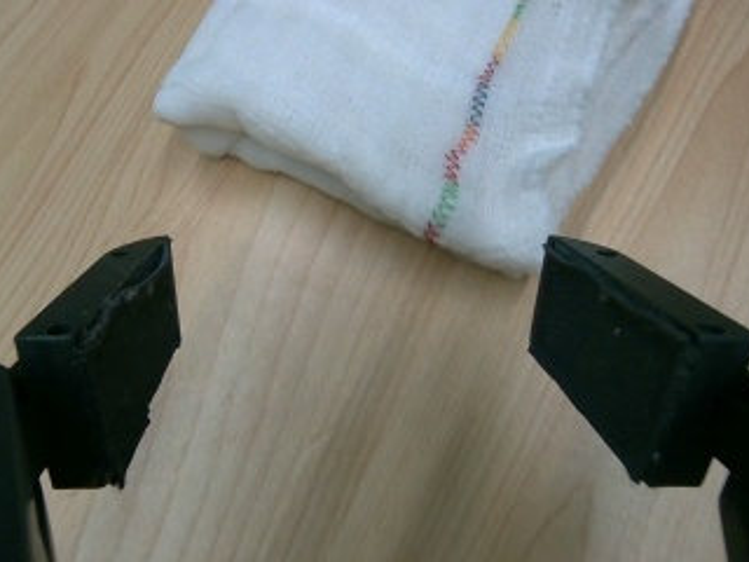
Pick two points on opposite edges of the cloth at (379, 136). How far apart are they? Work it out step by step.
Actual size ≈ 14.0 cm
Edges: (186, 136), (616, 136)
Size in the image = 616 - 186 = 430 px
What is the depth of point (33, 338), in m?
0.068
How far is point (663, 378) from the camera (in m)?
0.071
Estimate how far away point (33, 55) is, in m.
0.228
